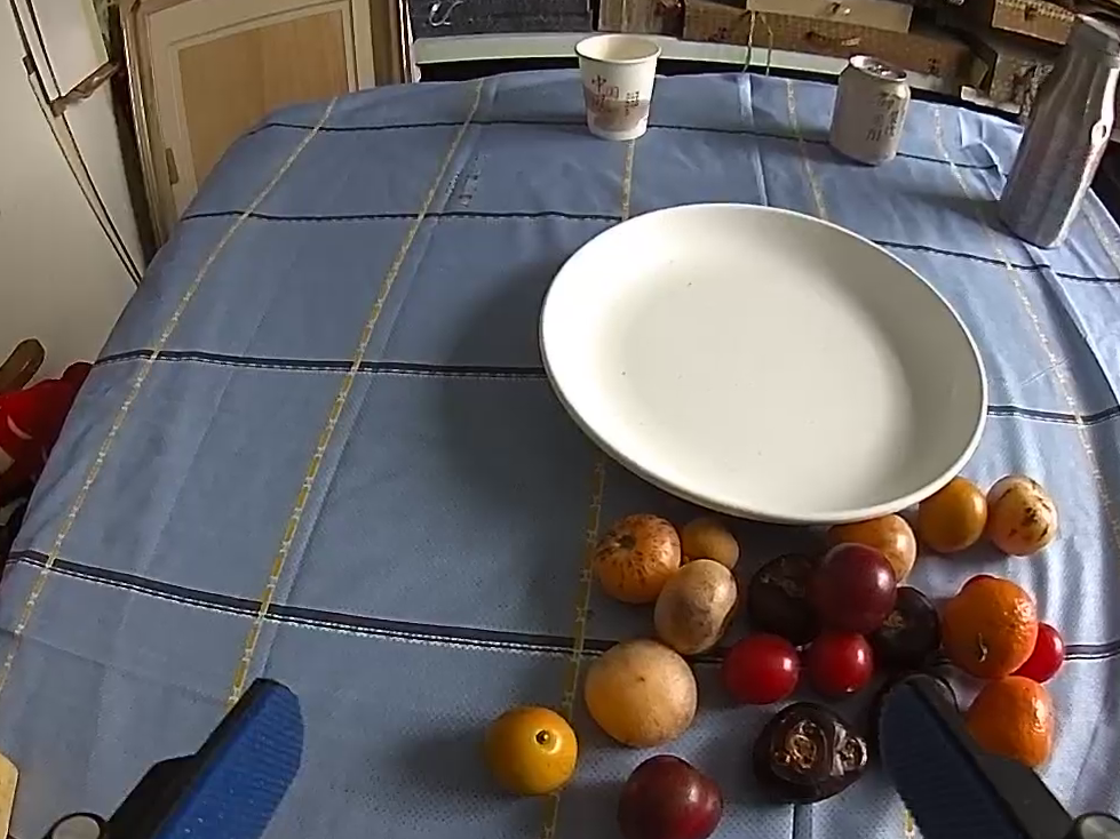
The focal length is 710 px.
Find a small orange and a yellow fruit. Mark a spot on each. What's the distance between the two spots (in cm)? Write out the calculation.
Small orange: at (991, 621), depth: about 26.3 cm
Yellow fruit: at (527, 744), depth: about 25.5 cm
Difference in the image plane: about 19.9 cm
Depth difference = 26.3 - 25.5 = 0.8 cm
Straight-line distance = sqrt(difference in the image plane^2 + depth difference^2) = sqrt(19.9^2 + 0.8^2) = 19.9 cm
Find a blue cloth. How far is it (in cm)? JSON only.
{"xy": [317, 471], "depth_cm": 36.7}
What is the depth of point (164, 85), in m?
1.107
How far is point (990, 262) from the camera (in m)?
0.479
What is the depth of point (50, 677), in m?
0.287
